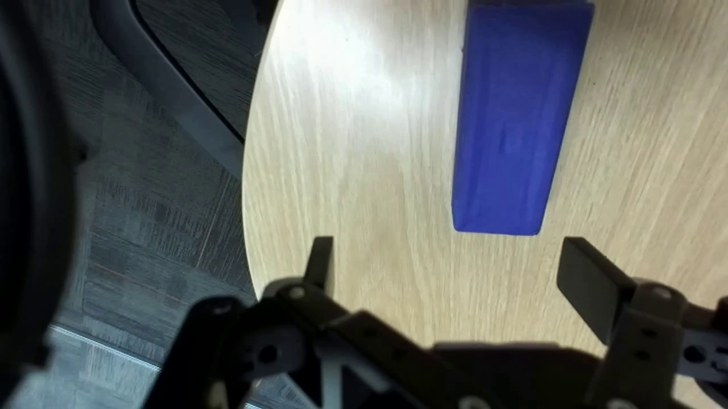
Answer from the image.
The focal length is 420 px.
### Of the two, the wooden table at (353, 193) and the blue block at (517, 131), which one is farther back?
wooden table

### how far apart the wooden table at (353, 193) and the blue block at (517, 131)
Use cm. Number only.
11.3

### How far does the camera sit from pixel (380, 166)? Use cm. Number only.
26.7

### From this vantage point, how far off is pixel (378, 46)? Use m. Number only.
0.225

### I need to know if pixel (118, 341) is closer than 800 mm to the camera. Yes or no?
No.

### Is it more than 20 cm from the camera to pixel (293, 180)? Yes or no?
Yes.

